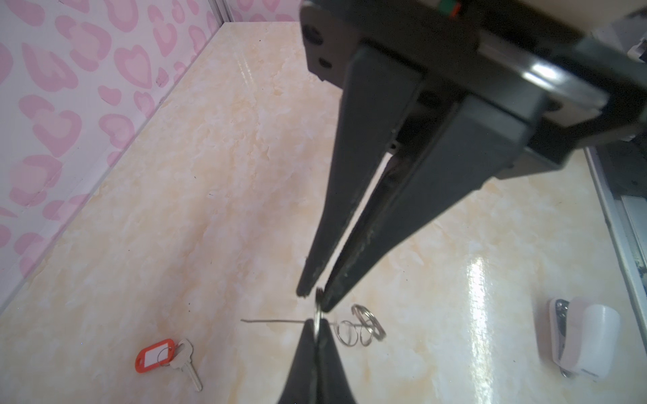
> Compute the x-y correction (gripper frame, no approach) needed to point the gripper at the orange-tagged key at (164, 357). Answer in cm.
16.1 left, 16.4 down
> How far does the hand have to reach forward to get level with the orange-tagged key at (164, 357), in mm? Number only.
90
